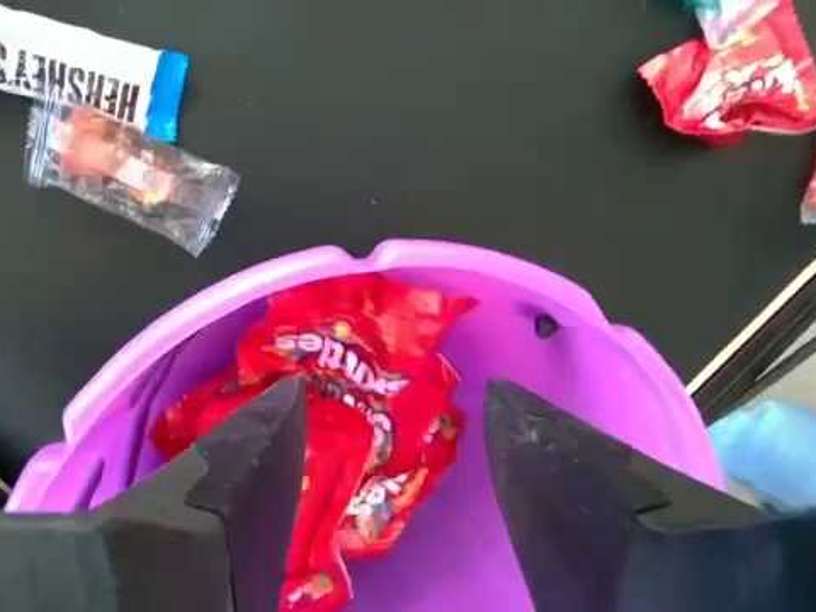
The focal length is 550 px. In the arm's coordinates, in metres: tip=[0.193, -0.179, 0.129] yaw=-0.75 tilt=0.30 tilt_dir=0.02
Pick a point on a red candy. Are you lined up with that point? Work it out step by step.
Red candy: at (738, 87)
Spot straight below the gripper: (307, 310)
Offset right in the image ~ 0.192 m
Offset up in the image ~ 0.098 m
Image right, in the arm's axes = (cos(yaw), sin(yaw)) = (cos(-0.75), sin(-0.75)) = (0.732, -0.682)
Image up, in the arm's axes = (-sin(yaw), cos(yaw)) = (0.682, 0.732)
Move = offset right * image right + offset up * image up = 0.192 * (0.732, -0.682) + 0.098 * (0.682, 0.732) = (0.207, -0.059) m
Goal = tip + move = (0.193, -0.179) + (0.207, -0.059) = (0.400, -0.238) m
Length of the move = sqrt(0.207**2 + (-0.059)**2) = 0.215 m
Lined up (within 0.02 m)? 0.215 >= 0.02, so no
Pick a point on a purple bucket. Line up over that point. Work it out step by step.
Purple bucket: at (594, 368)
Spot straight below the gripper: (307, 310)
Offset right in the image ~ 0.058 m
Offset up in the image ~ -0.001 m
Image right, in the arm's axes = (cos(yaw), sin(yaw)) = (cos(-0.75), sin(-0.75)) = (0.732, -0.682)
Image up, in the arm's axes = (-sin(yaw), cos(yaw)) = (0.682, 0.732)
Move = offset right * image right + offset up * image up = 0.058 * (0.732, -0.682) + (-0.001) * (0.682, 0.732) = (0.042, -0.040) m
Goal = tip + move = (0.193, -0.179) + (0.042, -0.040) = (0.235, -0.219) m
Length of the move = sqrt(0.042**2 + (-0.040)**2) = 0.058 m
Lined up before the move (within 0.02 m)? 0.058 >= 0.02, so no
